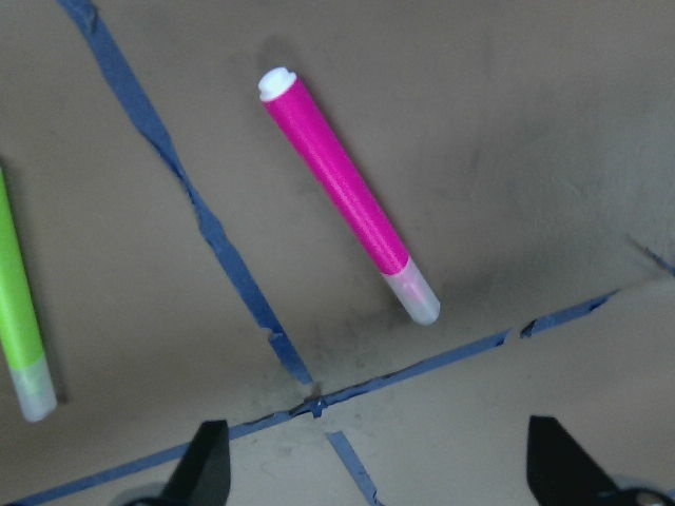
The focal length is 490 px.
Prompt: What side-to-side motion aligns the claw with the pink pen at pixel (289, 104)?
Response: 30mm to the left.

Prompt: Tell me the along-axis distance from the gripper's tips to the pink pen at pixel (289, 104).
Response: ~22mm.

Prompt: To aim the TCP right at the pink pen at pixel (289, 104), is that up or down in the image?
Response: Up.

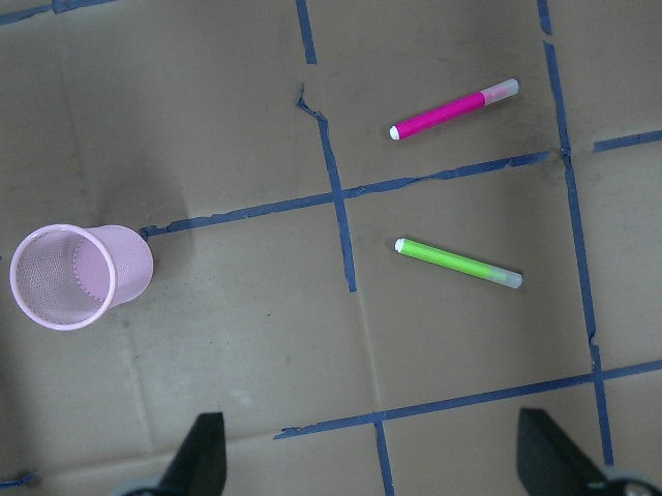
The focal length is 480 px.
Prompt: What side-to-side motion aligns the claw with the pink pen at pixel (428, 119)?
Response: 82mm to the right.

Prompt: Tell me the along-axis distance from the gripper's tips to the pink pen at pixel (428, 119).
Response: ~332mm.

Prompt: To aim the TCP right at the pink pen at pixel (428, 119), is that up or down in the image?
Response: Up.

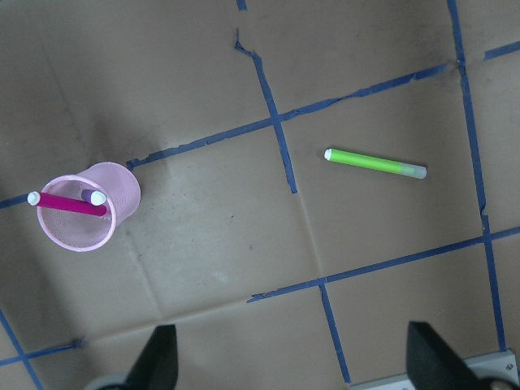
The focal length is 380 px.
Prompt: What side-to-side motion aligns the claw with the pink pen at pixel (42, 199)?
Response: 248mm to the left.

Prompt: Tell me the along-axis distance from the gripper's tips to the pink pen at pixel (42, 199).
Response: ~247mm.

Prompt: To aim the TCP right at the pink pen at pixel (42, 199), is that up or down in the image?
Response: Up.

